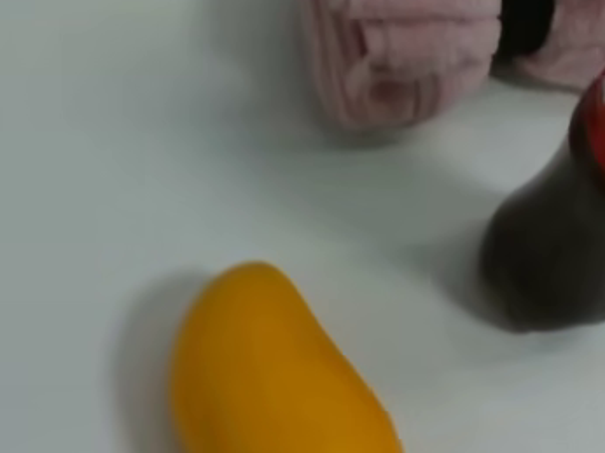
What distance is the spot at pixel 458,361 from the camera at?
It's roughly 41.6 cm from the lens.
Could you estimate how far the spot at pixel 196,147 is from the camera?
Estimated at 43.5 cm.
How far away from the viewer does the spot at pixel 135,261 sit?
Roughly 40.8 cm from the viewpoint.
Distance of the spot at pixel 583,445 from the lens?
Approximately 41.0 cm.
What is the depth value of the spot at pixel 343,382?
It's 35.2 cm away.
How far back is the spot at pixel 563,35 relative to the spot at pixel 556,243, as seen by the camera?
It's 7.2 cm farther away.
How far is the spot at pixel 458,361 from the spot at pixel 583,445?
The distance is about 5.7 cm.
